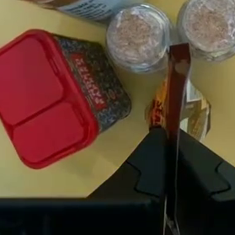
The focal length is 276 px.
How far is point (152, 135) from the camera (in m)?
0.098
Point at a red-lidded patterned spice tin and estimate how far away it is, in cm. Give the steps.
Location: (52, 96)
Opposite edges: (26, 32), (84, 147)
Size in pixels = √((84 − 26)² + (147 − 32)²) = 129 px
True size ≈ 6.4 cm
Depth = focal length × true size / size in pixels = 276 × 6.4 / 129 = 13.7 cm
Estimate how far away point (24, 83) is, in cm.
13.7
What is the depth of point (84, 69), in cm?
15.5
